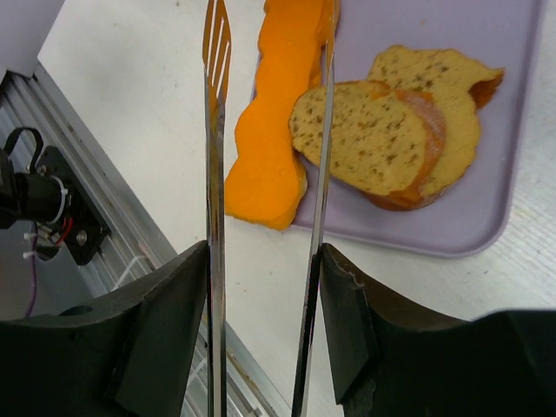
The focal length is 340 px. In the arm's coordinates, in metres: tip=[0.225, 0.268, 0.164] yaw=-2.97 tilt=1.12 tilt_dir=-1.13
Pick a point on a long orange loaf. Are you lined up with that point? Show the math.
Long orange loaf: pixel (265, 182)
Going straight down, the gripper lands at: (357, 260)
Gap right in the picture ≈ -0.066 m
Gap up in the picture ≈ 0.064 m
Picture right, in the arm's axes = (cos(yaw), sin(yaw)) = (cos(-2.97), sin(-2.97)) = (-0.985, -0.171)
Picture up, in the arm's axes = (-sin(yaw), cos(yaw)) = (0.171, -0.985)
Move = gap right × picture right + gap up × picture up = -0.066 × (-0.985, -0.171) + 0.064 × (0.171, -0.985) = (0.076, -0.052) m
Goal = tip + move = (0.225, 0.268) + (0.076, -0.052) = (0.301, 0.216) m
Distance to move = √(0.076² + (-0.052)²) = 0.092 m
Lined up (within 0.02 m)? 0.092 ≥ 0.02, so no
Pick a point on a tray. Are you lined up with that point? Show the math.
Tray: pixel (495, 32)
Going straight down, the gripper lands at: (357, 260)
Gap right in the picture ≈ 0.108 m
Gap up in the picture ≈ 0.161 m
Picture right, in the arm's axes = (cos(yaw), sin(yaw)) = (cos(-2.97), sin(-2.97)) = (-0.985, -0.171)
Picture up, in the arm's axes = (-sin(yaw), cos(yaw)) = (0.171, -0.985)
Move = gap right × picture right + gap up × picture up = 0.108 × (-0.985, -0.171) + 0.161 × (0.171, -0.985) = (-0.079, -0.177) m
Goal = tip + move = (0.225, 0.268) + (-0.079, -0.177) = (0.146, 0.091) m
Distance to move = √((-0.079)² + (-0.177)²) = 0.194 m
Lined up (within 0.02 m)? 0.194 ≥ 0.02, so no
